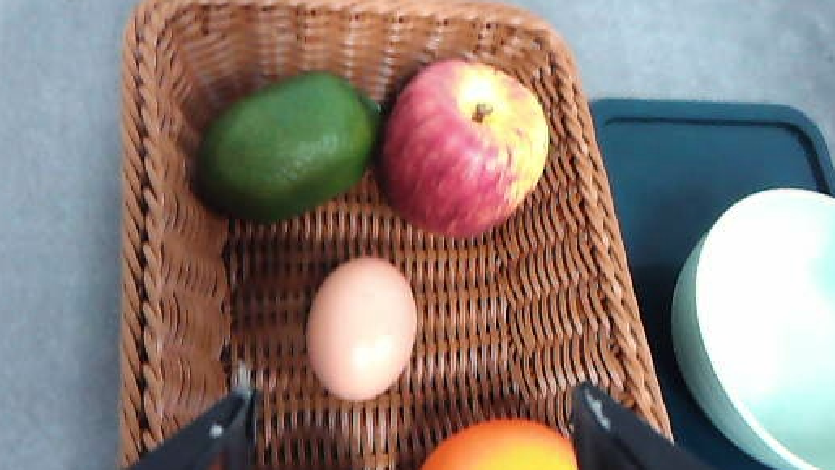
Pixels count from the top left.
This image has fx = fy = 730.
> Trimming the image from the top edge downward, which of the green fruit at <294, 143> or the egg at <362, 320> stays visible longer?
the egg
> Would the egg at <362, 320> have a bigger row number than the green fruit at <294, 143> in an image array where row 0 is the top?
yes
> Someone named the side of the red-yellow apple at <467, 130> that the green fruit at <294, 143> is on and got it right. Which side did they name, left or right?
left
